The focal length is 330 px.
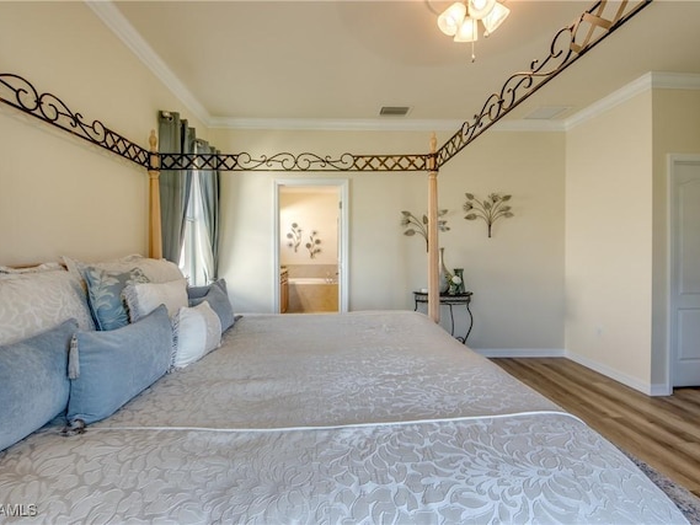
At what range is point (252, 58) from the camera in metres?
2.47

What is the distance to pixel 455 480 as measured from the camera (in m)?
0.71

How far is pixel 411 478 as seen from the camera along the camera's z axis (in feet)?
2.32

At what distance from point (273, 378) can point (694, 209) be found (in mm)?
3859

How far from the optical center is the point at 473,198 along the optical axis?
381cm

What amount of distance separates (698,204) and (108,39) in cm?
472

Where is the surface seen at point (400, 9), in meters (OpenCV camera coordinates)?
(0.30, -1.51, 1.97)

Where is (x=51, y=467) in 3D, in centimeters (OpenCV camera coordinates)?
(-66, 45, 71)

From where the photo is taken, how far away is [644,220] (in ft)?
9.69

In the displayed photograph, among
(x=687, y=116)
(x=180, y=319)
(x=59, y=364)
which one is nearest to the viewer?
(x=59, y=364)

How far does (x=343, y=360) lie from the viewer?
143cm

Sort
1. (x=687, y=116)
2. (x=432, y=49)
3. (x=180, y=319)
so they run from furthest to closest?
(x=687, y=116) > (x=432, y=49) > (x=180, y=319)

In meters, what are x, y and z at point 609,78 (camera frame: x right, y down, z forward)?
(2.25, -1.60, 2.88)

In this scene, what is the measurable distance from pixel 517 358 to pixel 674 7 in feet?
10.7

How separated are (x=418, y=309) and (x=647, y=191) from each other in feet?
7.66

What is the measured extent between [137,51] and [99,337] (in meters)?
2.23

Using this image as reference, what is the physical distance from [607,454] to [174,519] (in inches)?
38.1

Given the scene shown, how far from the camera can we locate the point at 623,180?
3.15 m

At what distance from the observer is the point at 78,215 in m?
1.72

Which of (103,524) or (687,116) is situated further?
(687,116)

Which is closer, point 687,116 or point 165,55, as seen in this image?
point 165,55

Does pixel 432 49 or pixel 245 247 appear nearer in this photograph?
pixel 432 49

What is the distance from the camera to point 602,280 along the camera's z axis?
342 cm
